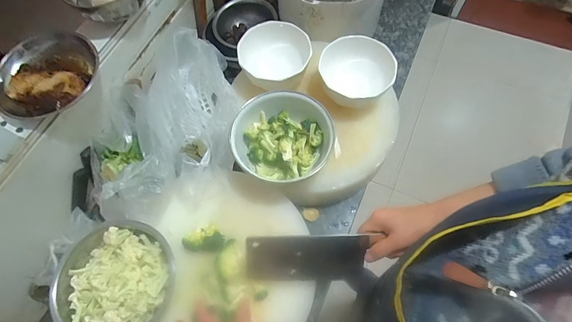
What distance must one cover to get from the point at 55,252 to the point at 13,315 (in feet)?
0.529

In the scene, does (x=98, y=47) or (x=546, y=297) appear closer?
(x=546, y=297)

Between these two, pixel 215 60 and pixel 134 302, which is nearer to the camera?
pixel 134 302

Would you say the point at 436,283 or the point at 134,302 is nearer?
the point at 436,283

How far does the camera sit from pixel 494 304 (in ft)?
0.756

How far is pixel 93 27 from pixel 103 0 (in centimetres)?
5.3

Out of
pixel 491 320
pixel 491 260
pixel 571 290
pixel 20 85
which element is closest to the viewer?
pixel 571 290

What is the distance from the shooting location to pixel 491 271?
0.826ft

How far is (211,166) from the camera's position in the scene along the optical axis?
2.087 feet

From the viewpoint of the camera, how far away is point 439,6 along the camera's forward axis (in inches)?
74.87

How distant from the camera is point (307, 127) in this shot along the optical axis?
645 mm

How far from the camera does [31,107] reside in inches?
22.44

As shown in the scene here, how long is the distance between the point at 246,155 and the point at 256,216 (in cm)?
12.3

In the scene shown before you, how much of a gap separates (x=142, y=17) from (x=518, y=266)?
0.732 meters

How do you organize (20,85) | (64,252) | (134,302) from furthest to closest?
(64,252)
(20,85)
(134,302)

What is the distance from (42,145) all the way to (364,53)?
63.9 centimetres

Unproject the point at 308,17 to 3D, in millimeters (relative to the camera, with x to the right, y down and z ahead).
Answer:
(50, -324, 741)

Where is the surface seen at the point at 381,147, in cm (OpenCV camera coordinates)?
(19.4, -2.8, 67.2)

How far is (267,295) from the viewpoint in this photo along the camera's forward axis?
0.554 meters

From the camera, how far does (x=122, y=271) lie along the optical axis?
1.692 ft

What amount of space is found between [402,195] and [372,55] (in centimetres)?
93.7

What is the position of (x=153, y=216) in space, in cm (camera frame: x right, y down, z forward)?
(-24.7, 10.3, 61.5)

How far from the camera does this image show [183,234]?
609mm
